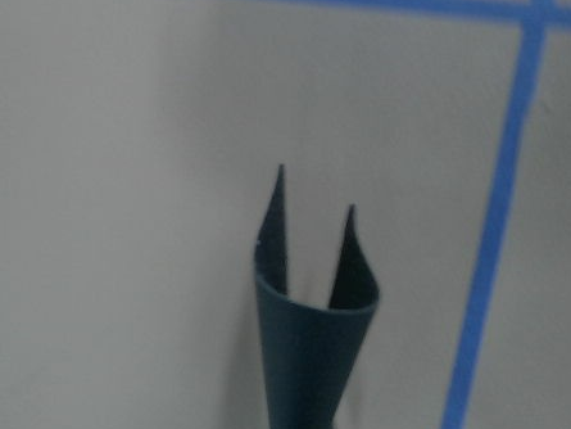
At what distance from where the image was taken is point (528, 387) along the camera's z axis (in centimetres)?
30.6

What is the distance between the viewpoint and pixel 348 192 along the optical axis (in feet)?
0.998

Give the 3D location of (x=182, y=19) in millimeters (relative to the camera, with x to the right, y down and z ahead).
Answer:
(-53, -100, 303)

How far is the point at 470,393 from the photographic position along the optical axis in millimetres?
310

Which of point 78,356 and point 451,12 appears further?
point 78,356

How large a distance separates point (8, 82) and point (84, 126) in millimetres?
51

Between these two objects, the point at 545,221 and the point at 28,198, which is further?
the point at 28,198

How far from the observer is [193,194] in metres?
0.315

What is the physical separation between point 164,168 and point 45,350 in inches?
5.24

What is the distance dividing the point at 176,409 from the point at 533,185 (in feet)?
0.734

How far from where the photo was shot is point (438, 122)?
295 mm

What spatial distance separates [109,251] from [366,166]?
5.84 inches

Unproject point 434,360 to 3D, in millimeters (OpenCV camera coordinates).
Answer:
(76, 75, 310)

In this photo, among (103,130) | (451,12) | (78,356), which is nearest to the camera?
(451,12)

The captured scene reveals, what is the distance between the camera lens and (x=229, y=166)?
311 mm

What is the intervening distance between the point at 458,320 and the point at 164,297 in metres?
0.156

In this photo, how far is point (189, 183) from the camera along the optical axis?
31.5 centimetres

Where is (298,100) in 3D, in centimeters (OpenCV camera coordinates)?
(0.6, -5.8, 30.2)

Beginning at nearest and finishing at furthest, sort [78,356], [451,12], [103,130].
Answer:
[451,12] → [103,130] → [78,356]

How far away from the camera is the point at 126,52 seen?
30.8 centimetres

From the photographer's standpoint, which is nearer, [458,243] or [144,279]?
[458,243]

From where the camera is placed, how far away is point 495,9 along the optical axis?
0.286m
